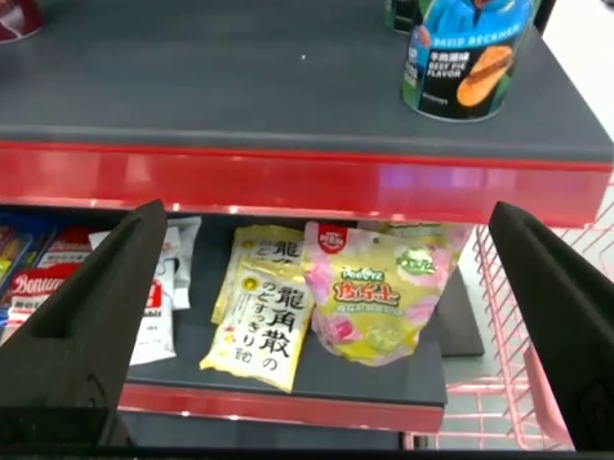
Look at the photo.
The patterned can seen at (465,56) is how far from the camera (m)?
Approx. 0.234 m.
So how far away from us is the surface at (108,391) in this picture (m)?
Approx. 0.087 m.
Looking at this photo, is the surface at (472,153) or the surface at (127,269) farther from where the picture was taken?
The surface at (472,153).
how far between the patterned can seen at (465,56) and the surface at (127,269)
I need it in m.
Approx. 0.215 m.
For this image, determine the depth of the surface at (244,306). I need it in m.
Approx. 0.621 m.
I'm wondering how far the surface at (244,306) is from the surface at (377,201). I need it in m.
Approx. 0.408 m.
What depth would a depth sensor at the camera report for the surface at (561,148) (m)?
Approx. 0.247 m.
